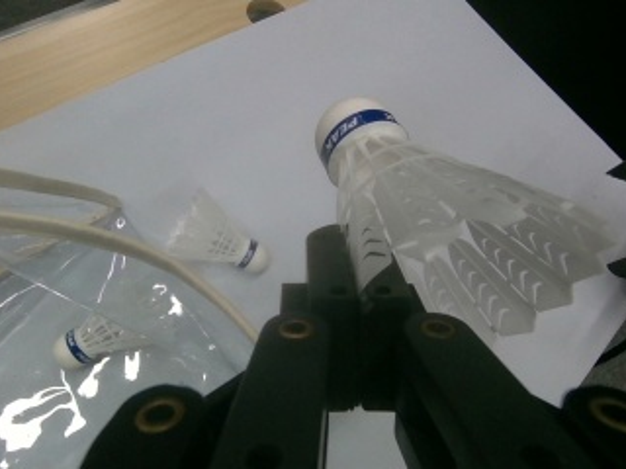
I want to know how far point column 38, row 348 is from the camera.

That's 30.1 centimeters.

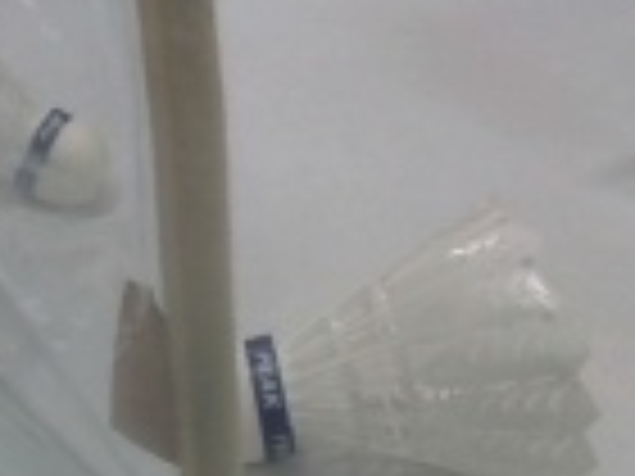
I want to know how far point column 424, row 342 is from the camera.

That's 20.0 centimeters.

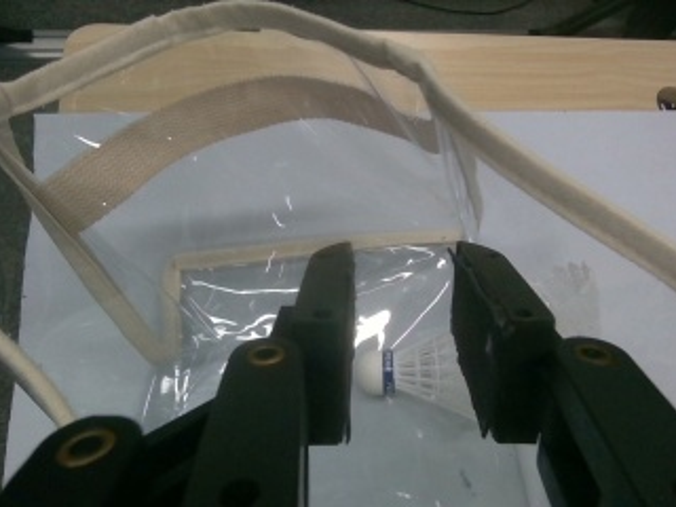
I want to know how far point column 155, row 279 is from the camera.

That's 28.0 centimeters.

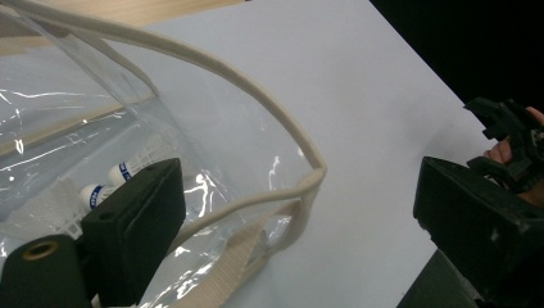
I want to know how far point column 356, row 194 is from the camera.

That's 39.3 centimeters.

